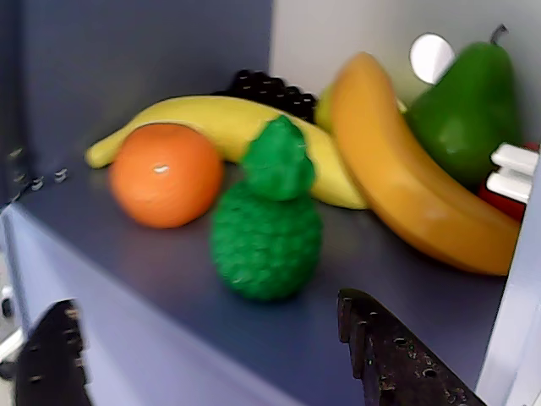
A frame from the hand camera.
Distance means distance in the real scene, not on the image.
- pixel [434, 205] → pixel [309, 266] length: 2.6 in
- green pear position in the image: [469, 101]
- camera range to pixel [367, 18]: 14.5 in
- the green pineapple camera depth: 7.9 in
